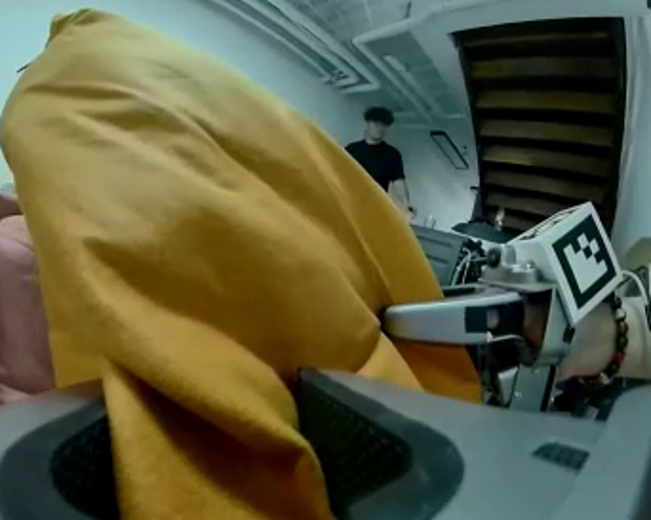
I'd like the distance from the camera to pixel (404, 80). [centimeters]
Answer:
Its depth is about 269.8 centimeters.
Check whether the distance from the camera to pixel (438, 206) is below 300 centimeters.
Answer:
No
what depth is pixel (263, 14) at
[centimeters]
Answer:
It's roughly 179.3 centimeters from the lens.
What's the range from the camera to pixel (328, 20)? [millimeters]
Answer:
Roughly 2198 millimeters.
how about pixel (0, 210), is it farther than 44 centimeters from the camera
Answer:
No
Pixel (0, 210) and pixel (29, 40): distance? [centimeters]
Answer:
Roughly 210.5 centimeters.
